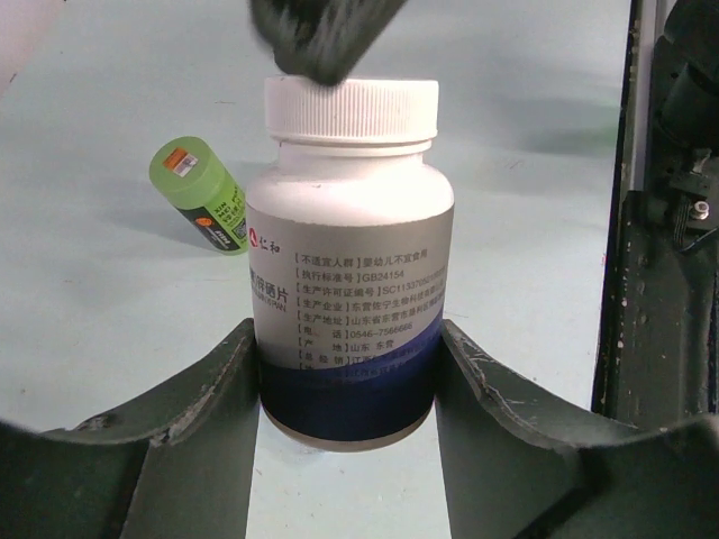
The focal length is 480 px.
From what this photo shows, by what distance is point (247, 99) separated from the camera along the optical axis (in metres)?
0.515

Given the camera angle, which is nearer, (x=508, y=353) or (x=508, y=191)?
(x=508, y=353)

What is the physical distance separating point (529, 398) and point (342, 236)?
4.7cm

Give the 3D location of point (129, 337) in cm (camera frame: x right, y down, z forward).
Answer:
(-20.2, 6.0, 42.2)

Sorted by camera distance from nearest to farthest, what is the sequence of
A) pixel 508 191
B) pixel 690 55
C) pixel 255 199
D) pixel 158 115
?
pixel 255 199 < pixel 690 55 < pixel 508 191 < pixel 158 115

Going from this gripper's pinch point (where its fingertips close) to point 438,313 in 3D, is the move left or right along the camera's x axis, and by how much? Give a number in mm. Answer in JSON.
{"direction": "right", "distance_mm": 21}

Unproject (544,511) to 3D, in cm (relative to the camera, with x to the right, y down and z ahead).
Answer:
(2.5, 3.2, 6.4)

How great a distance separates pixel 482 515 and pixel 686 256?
346mm

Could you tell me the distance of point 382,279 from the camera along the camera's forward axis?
0.334 ft

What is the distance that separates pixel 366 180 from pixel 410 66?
1.445 feet

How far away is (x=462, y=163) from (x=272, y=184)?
1.173ft

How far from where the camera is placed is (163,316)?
1.395 feet

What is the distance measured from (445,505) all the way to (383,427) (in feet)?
0.801

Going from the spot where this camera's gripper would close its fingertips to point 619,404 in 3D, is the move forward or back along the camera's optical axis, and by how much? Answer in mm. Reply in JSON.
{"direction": "forward", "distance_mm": 177}

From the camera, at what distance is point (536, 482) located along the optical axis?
6.6 centimetres

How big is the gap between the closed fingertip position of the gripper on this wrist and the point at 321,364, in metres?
0.041

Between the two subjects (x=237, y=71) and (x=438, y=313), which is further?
(x=237, y=71)

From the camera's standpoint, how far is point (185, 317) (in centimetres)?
42.0

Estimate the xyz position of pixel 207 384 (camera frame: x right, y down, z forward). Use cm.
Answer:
(-2.9, 2.2, 9.3)

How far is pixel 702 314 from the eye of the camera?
33.8 centimetres

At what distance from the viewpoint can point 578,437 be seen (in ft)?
0.214

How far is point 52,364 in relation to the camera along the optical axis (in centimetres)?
42.6

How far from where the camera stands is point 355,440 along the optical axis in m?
0.118

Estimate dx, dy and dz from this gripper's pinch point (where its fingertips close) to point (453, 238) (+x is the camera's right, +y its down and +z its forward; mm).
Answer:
(80, -45, 255)

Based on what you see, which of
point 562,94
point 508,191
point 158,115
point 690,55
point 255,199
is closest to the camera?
point 255,199

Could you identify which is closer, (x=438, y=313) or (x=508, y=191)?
(x=438, y=313)

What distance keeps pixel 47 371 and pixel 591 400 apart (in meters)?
0.447
